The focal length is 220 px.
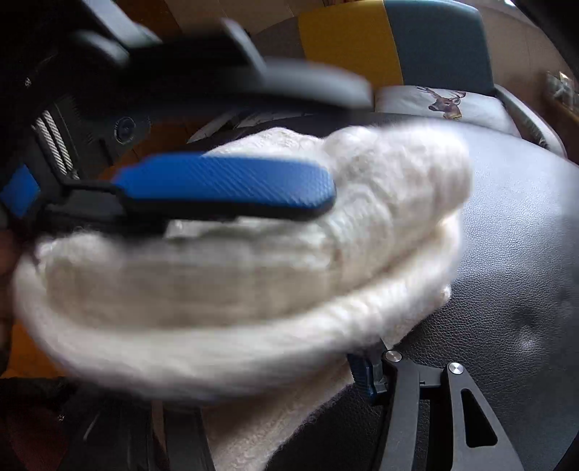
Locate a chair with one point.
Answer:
[415, 46]

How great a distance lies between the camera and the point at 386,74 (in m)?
0.571

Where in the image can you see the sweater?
[253, 274]

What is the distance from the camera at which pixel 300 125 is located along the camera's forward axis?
0.341m

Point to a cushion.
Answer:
(445,105)

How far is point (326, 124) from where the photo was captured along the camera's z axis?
1.010 feet

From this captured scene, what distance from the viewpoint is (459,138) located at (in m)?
0.191

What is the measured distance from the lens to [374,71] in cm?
59.0

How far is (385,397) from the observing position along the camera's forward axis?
5.9 centimetres

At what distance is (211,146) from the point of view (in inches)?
17.83

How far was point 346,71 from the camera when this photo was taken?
2.121 feet
